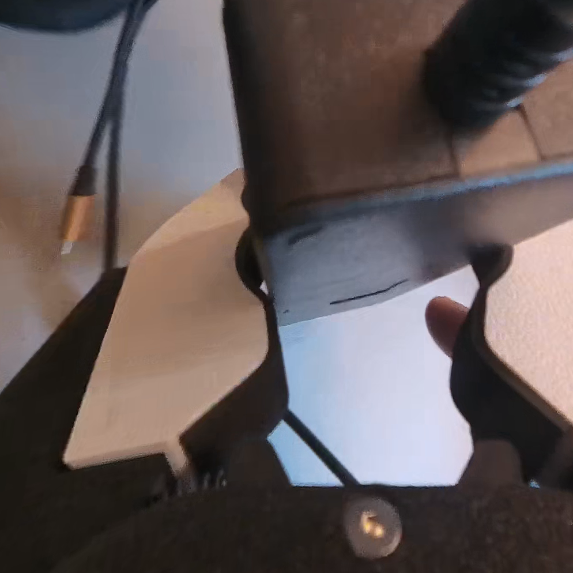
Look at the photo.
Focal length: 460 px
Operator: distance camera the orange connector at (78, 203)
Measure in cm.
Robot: It's about 23.5 centimeters away.
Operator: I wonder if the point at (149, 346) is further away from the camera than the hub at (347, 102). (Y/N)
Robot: Y
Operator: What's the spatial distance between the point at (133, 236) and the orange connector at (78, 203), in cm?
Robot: Estimated: 2.8 centimeters.
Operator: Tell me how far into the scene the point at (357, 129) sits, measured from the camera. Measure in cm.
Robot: Roughly 4.3 centimeters from the viewpoint.
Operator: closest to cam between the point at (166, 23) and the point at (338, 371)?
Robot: It's the point at (338, 371).
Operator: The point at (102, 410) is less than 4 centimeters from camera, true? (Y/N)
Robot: N
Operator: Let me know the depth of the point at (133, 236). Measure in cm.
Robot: 24.7 centimeters or so.
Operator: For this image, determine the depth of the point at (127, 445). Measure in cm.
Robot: Depth: 7.1 centimeters.
